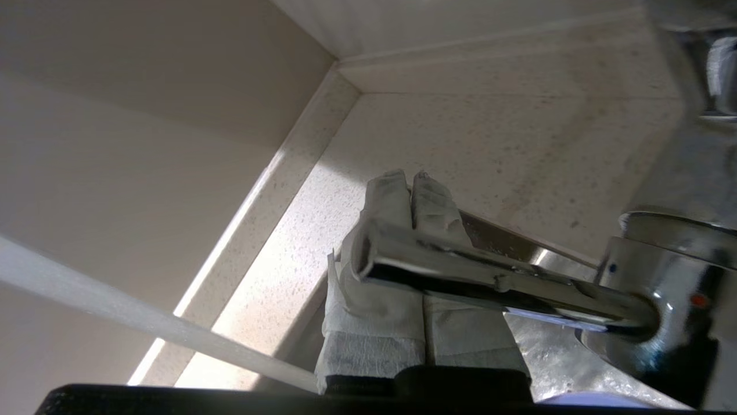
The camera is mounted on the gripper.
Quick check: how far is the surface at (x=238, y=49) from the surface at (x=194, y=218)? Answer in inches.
7.8 in.

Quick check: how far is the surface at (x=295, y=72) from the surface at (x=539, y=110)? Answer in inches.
11.7 in.

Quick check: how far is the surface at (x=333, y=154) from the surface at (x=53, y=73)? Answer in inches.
10.9 in.

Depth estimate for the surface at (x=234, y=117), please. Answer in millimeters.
425 mm.

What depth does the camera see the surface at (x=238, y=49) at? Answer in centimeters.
40.7 cm.

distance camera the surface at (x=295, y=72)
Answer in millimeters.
443 mm.

